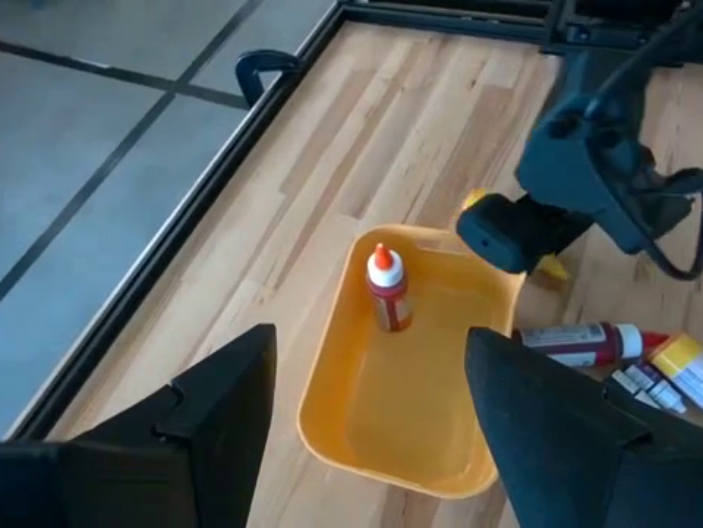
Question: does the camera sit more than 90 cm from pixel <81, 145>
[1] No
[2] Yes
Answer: [2]

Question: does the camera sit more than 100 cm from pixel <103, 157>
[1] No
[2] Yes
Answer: [2]

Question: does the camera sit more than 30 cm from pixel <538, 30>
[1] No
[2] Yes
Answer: [2]

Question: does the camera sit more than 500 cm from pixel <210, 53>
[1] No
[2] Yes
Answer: [1]

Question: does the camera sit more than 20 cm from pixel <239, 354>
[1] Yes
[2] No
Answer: [2]

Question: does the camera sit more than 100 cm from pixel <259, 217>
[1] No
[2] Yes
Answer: [1]

